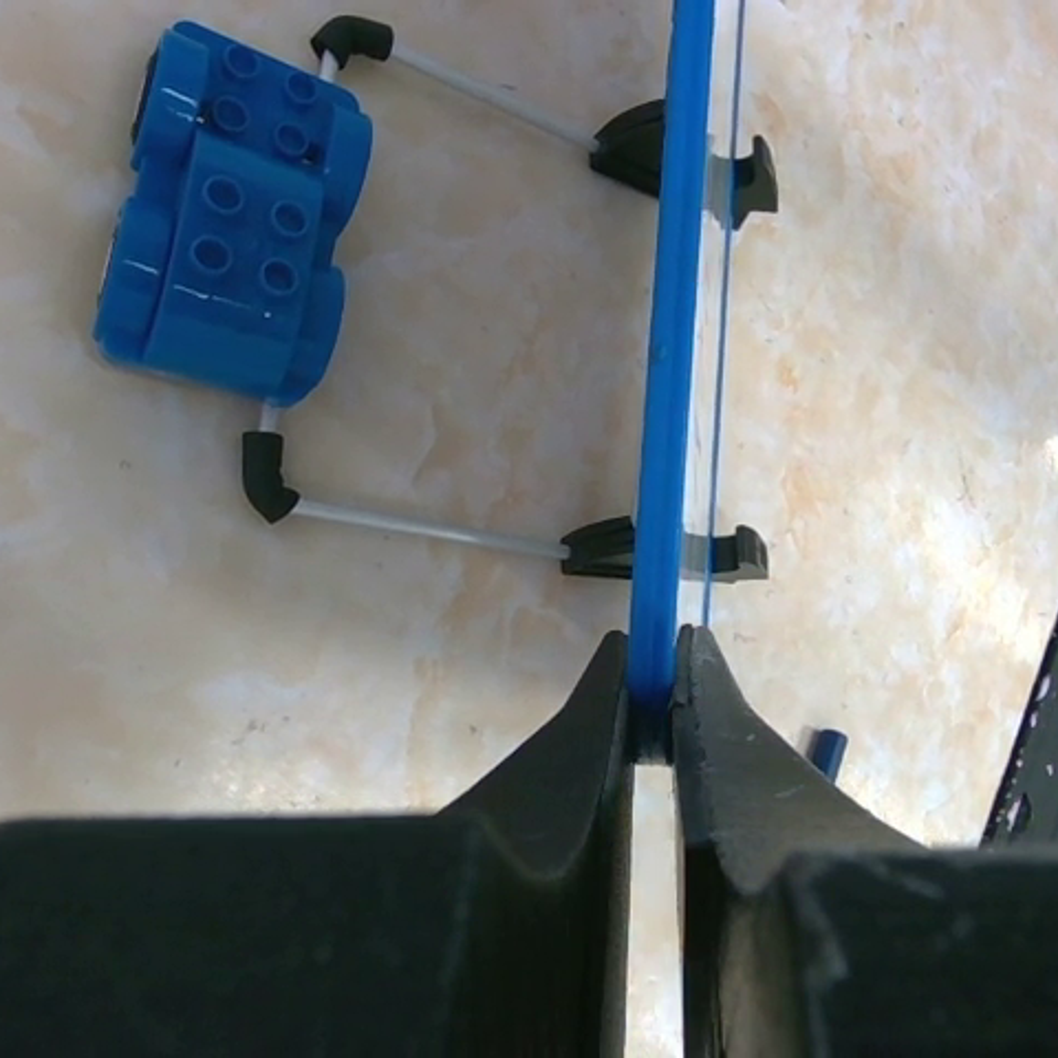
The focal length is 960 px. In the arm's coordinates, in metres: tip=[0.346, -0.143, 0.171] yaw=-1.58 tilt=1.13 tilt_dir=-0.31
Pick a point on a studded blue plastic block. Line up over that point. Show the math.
Studded blue plastic block: at (254, 137)
Where the gripper would land: (369, 672)
Error right in the image ~ -0.048 m
Error up in the image ~ 0.142 m
Image right, in the arm's axes = (cos(yaw), sin(yaw)) = (cos(-1.58), sin(-1.58)) = (-0.009, -1.000)
Image up, in the arm's axes = (-sin(yaw), cos(yaw)) = (1.000, -0.009)
Move = error right * image right + error up * image up = -0.048 * (-0.009, -1.000) + 0.142 * (1.000, -0.009) = (0.142, 0.047) m
New position = tip + move = (0.346, -0.143) + (0.142, 0.047) = (0.488, -0.096) m
Length of the move = sqrt(0.142**2 + 0.047**2) = 0.150 m
Lined up already (within 0.02 m)? 0.150 >= 0.02, so no
